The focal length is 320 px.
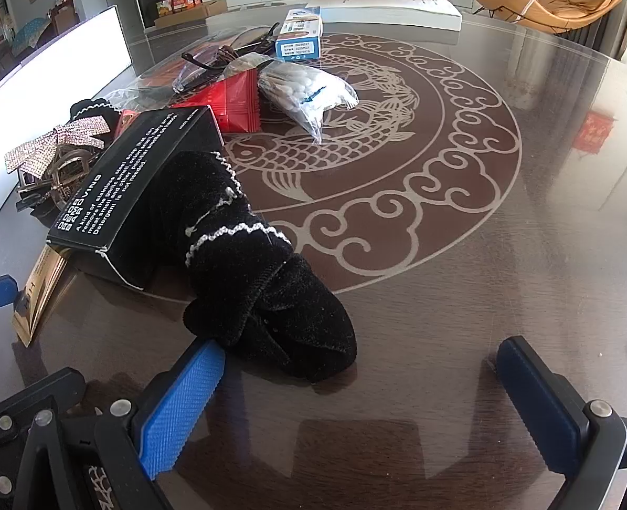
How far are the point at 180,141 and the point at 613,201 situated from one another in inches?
10.49

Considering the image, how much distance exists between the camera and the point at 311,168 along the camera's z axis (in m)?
0.18

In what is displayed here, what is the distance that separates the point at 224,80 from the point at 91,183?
0.357 feet

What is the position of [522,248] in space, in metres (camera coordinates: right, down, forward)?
(0.101, -0.003, 0.134)

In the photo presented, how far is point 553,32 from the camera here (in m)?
1.20

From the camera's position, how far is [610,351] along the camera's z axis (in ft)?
0.32

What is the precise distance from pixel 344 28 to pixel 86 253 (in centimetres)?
37.3

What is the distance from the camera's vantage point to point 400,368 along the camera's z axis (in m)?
0.11

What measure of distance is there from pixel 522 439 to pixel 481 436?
0.058 feet

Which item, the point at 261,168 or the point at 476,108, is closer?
the point at 261,168

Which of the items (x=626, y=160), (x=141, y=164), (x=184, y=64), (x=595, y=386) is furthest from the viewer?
(x=184, y=64)

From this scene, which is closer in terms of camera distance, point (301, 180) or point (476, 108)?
point (301, 180)

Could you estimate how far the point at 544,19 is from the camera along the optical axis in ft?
3.63

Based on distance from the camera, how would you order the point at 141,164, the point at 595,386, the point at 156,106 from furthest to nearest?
the point at 156,106 → the point at 141,164 → the point at 595,386

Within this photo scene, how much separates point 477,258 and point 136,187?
161 mm

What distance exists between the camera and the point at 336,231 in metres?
0.15

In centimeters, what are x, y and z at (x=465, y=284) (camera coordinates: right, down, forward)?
(6.5, 1.3, 12.8)

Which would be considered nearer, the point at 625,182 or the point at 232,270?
the point at 232,270

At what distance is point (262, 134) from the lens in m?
0.20

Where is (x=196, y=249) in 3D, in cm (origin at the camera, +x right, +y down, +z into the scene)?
(-4.1, -0.2, 10.9)

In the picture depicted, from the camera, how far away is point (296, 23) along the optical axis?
0.28 m

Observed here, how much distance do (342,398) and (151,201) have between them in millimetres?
115

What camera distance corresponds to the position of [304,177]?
6.86 inches
